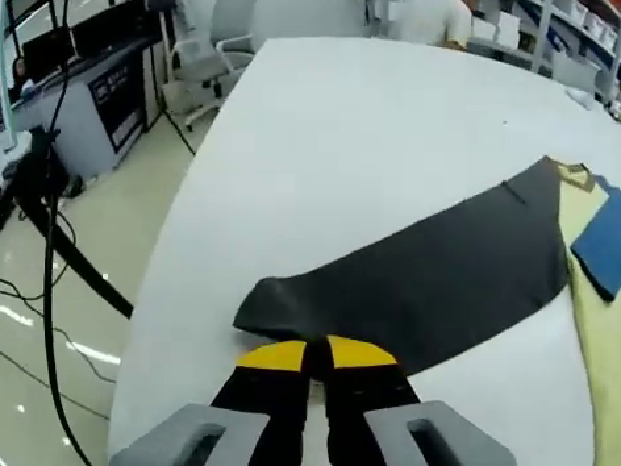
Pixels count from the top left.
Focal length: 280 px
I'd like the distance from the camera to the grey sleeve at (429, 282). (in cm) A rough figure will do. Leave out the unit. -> 20
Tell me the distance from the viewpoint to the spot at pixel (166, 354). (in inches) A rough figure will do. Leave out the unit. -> 7
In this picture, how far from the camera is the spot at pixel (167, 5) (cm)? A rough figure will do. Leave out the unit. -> 134
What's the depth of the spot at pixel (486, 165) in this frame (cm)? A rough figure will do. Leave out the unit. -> 30
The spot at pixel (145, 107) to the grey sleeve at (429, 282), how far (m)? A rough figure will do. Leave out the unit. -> 2.31
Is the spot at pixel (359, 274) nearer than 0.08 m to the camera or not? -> No
